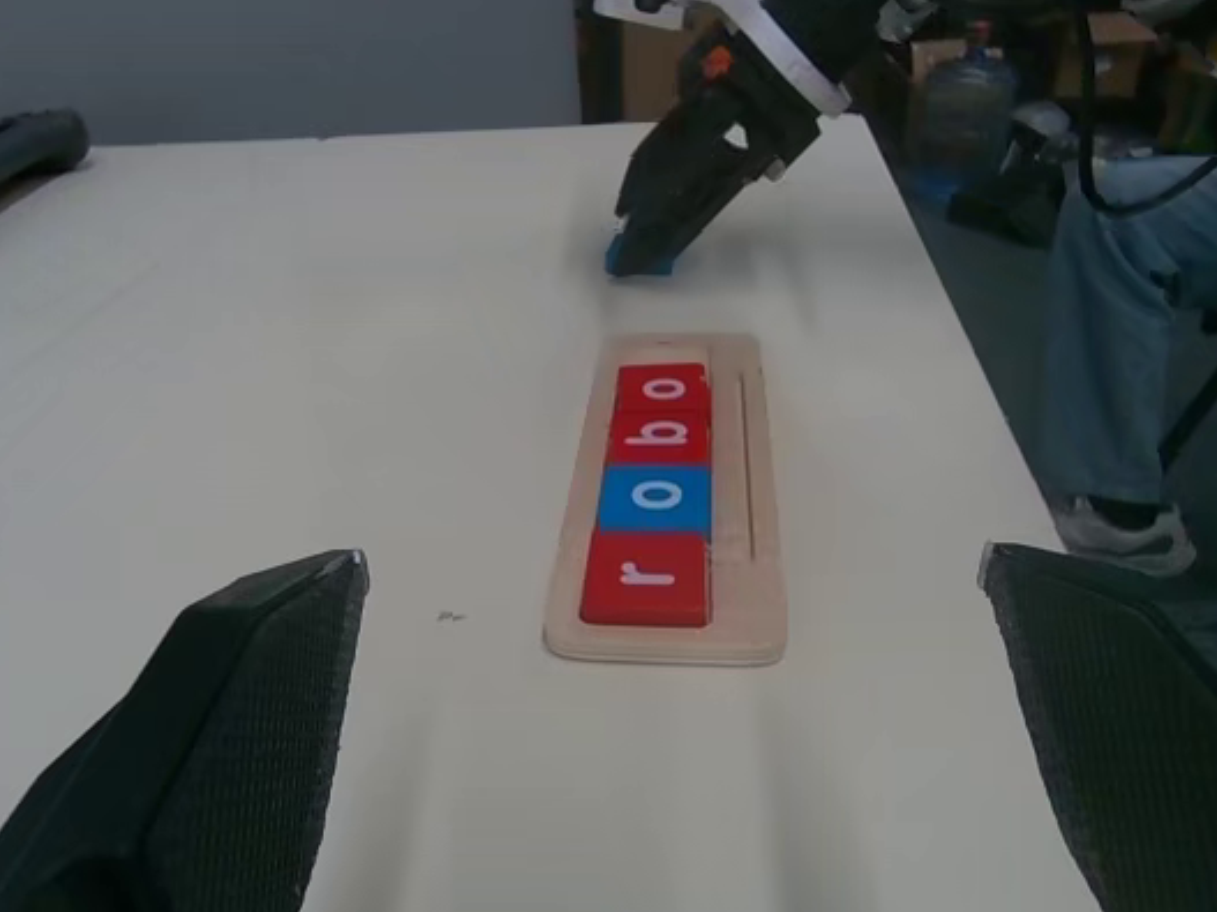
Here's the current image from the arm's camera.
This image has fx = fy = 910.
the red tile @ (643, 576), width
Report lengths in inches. 1.3 inches
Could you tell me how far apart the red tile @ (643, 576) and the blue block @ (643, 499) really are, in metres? 0.035 metres
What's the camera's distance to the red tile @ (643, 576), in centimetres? 24.5 centimetres
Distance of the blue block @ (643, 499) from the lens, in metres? 0.274 metres
